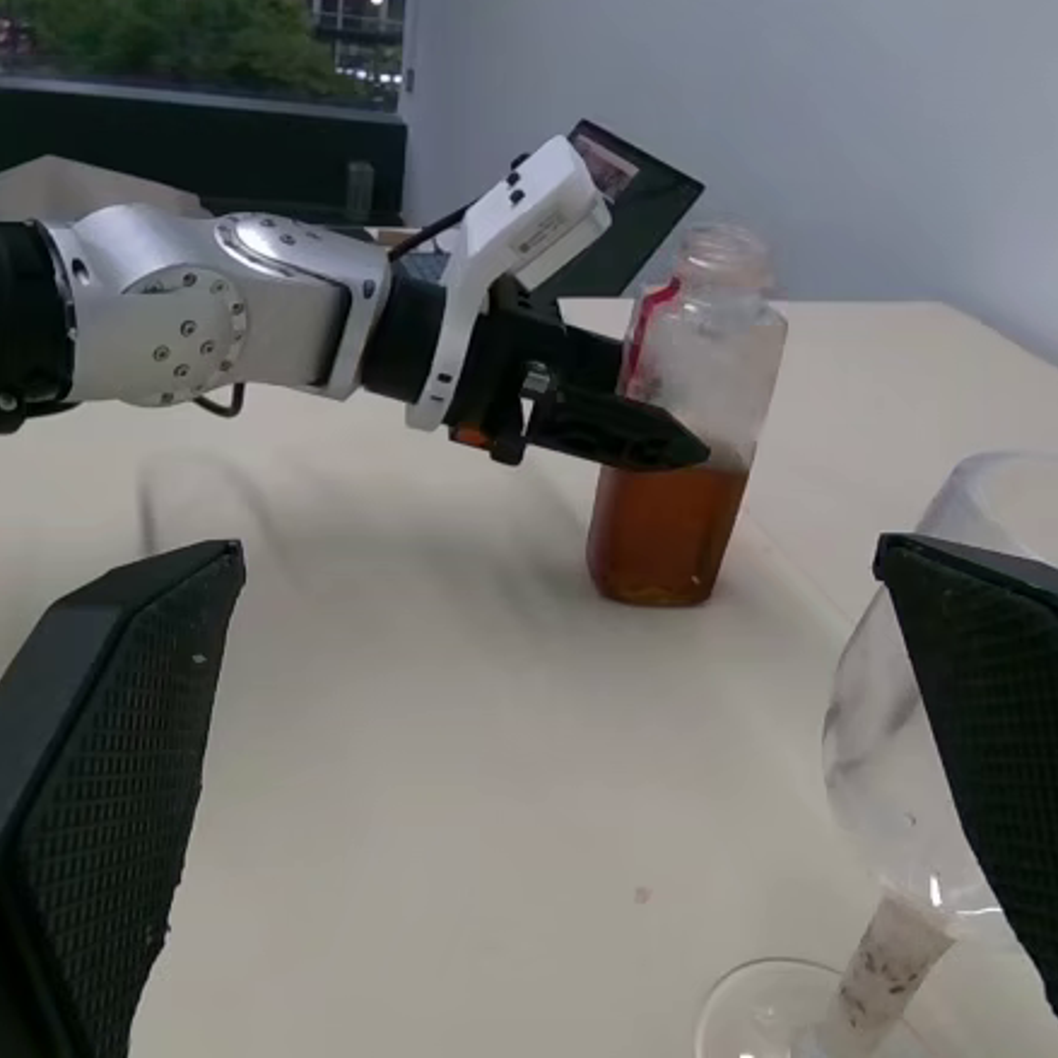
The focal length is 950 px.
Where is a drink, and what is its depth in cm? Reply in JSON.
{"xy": [663, 526], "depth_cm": 40.1}
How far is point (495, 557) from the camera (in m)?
0.436
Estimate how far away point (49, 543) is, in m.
0.406
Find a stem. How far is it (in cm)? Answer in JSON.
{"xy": [904, 938], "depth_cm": 22.2}
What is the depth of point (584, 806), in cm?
31.8
